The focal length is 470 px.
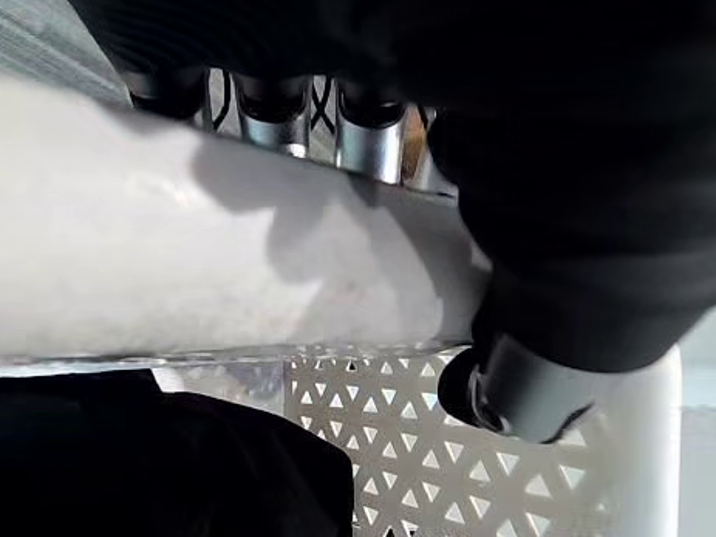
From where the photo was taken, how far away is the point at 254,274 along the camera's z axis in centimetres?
6.4

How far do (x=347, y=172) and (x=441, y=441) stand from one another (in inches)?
5.86

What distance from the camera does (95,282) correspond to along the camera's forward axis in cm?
5.3

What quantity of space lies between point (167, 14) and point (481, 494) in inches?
7.07

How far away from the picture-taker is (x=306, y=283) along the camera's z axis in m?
0.069

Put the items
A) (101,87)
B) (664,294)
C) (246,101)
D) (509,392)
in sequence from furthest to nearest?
1. (101,87)
2. (246,101)
3. (509,392)
4. (664,294)

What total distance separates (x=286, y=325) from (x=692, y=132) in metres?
0.053

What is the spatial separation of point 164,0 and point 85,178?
28 millimetres

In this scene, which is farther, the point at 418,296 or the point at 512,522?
the point at 512,522

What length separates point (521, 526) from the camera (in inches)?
6.12

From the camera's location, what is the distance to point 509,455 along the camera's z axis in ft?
0.532

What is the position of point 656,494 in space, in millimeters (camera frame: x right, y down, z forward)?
(73, 56, 114)

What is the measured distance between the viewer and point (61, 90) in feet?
0.181

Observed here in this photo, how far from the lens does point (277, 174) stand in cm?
6.6

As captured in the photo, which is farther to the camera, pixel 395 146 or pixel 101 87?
pixel 101 87

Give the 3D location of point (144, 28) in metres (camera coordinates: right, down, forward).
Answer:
(-0.034, -0.037, 0.073)

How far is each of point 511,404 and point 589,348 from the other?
0.071 feet

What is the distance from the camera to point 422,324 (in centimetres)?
8.8

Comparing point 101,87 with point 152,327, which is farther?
point 101,87

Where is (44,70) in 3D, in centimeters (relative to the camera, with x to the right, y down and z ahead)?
(-51.5, -32.4, 75.2)

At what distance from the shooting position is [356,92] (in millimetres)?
101

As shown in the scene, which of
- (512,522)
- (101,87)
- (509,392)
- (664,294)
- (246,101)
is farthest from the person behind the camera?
(101,87)
